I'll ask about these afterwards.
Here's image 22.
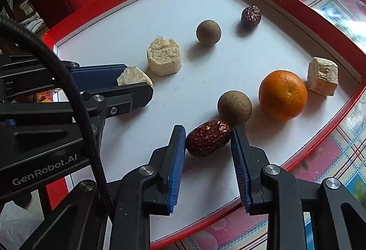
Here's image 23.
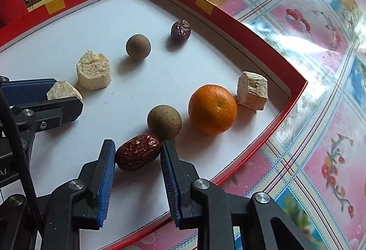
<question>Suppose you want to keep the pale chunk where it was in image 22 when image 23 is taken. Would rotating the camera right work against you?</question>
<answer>yes</answer>
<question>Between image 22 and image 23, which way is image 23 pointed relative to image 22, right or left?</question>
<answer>right</answer>
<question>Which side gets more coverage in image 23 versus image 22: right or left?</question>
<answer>right</answer>
